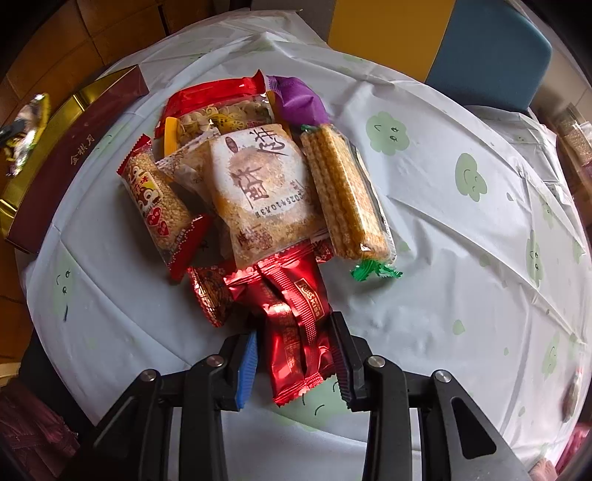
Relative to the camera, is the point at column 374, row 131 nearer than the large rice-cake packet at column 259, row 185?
no
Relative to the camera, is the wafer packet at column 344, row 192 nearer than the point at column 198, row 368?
no
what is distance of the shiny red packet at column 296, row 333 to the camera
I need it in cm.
approximately 10.4 cm
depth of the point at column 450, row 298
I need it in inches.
approximately 5.2 in
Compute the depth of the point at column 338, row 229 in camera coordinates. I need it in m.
approximately 0.108 m
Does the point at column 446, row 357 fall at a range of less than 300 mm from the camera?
yes
